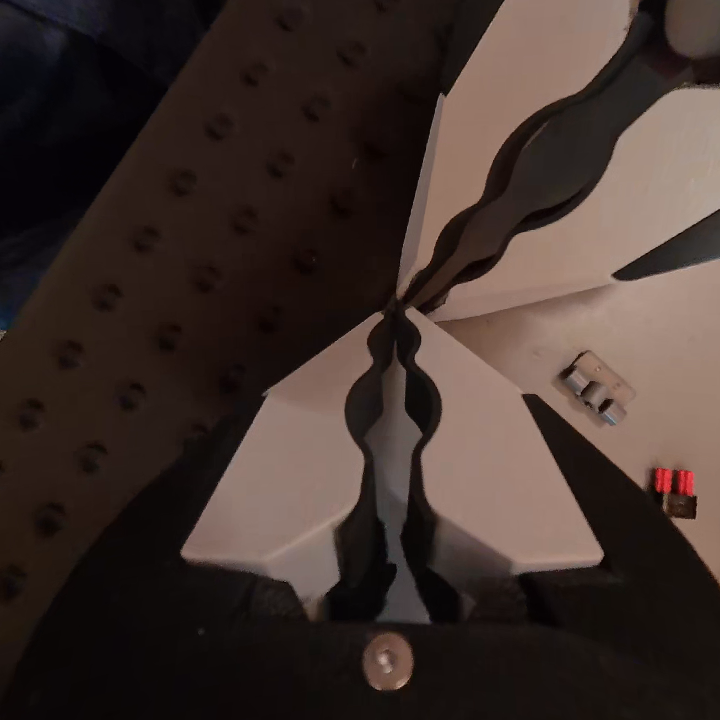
How far away from the viewer does the spot at (412, 146) sit? Answer in cm.
Answer: about 14.1 centimeters
Let me know the depth of the spot at (158, 163). Answer in cm.
Answer: about 14.6 centimeters
Depth to the spot at (327, 133), please. Answer in cm.
Answer: about 14.3 centimeters
In terms of distance from the camera, does the studded plate at (207, 225) exceed the spot at (1, 152)?
Answer: no
Find the distance between the spot at (477, 389) and the camera. Answer in cm.
Answer: about 9.5 centimeters
In three-dimensional space, how far apart are the spot at (158, 163) and the studded plate at (207, 225)? Answer in cm.
Answer: about 2.6 centimeters
The spot at (304, 459) — depth? Answer in cm.
Answer: about 8.0 centimeters
